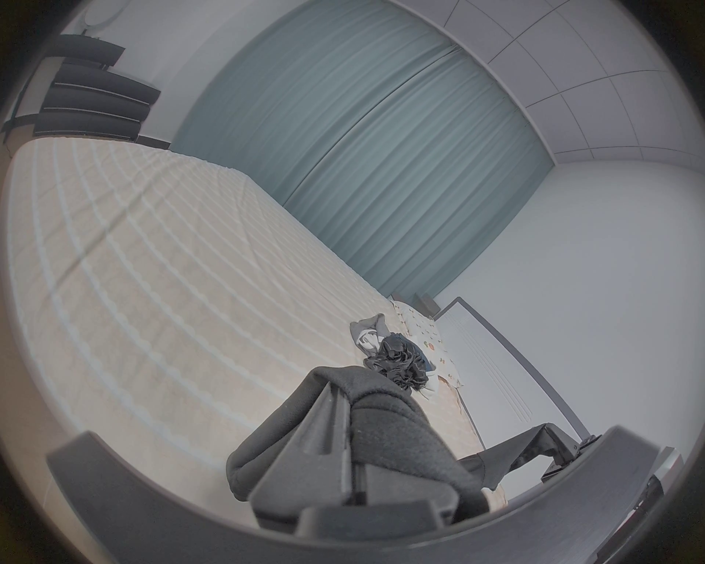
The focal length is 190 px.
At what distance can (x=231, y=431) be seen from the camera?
0.195 meters

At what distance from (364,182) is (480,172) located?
3.762ft

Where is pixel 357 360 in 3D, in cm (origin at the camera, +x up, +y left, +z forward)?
(-24.4, -1.9, 57.0)

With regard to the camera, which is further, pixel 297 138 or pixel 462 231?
pixel 462 231

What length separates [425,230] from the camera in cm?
166.9

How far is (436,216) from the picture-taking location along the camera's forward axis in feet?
5.314

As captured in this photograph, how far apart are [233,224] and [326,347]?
1.754 feet

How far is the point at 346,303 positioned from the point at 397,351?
0.323 m

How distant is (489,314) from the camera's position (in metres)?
1.187

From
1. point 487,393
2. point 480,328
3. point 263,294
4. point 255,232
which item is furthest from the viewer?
point 480,328

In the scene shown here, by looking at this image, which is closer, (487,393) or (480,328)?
(487,393)

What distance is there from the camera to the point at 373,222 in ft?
5.419

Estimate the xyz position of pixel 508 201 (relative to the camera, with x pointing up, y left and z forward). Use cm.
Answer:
(83.0, -161.9, 152.5)

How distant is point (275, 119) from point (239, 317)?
6.109ft

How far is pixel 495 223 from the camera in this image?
1.613m

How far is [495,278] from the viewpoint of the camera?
1352 millimetres

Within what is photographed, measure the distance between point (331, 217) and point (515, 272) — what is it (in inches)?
63.17

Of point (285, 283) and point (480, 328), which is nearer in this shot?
point (285, 283)

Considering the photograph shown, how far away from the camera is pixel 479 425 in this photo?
0.722 m

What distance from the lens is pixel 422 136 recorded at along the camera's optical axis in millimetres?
1372

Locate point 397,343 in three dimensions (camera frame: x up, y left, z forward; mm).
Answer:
(-221, -167, 655)

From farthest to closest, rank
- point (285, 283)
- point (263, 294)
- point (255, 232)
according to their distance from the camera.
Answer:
point (255, 232) > point (285, 283) > point (263, 294)

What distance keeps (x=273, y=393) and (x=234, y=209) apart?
0.717 meters
